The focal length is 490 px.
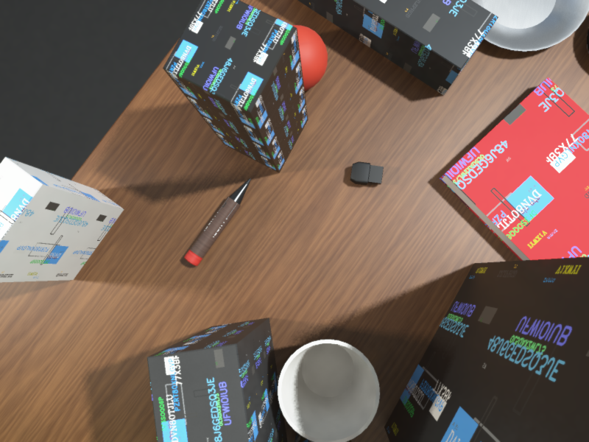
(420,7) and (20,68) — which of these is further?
(20,68)

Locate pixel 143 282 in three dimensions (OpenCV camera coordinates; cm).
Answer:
(-16.5, 6.7, 53.5)

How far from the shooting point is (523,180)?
495 millimetres

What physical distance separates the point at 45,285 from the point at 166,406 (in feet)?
0.943

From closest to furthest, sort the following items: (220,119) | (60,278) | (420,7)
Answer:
(220,119) < (420,7) < (60,278)

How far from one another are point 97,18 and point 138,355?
1.357 meters

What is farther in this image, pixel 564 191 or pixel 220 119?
pixel 564 191

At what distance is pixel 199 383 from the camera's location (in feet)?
1.086

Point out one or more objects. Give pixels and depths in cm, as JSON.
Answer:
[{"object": "cup", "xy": [328, 391], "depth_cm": 50.7}, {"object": "marker", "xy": [216, 225], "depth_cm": 51.9}, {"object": "box", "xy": [48, 224], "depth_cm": 42.9}]

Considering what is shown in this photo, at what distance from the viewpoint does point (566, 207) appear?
0.489 m

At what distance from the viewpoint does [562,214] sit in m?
0.489

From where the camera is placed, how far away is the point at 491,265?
453 mm

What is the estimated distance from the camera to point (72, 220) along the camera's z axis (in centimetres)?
46.2

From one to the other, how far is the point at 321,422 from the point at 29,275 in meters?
0.300

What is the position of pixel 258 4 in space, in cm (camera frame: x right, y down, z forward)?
(-4.1, -24.6, 55.9)

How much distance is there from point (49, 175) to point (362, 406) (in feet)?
1.145

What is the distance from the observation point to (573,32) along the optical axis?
53.3cm

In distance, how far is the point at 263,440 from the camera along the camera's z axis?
37.5 centimetres
